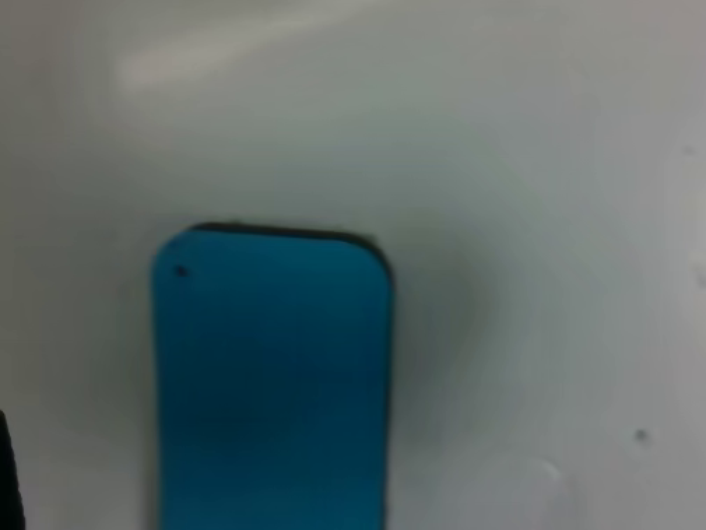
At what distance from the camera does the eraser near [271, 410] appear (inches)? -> 7
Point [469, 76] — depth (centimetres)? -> 18
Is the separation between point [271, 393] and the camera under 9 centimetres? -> No
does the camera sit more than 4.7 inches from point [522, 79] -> Yes
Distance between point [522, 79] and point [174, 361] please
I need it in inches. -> 4
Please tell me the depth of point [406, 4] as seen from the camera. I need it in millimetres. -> 181
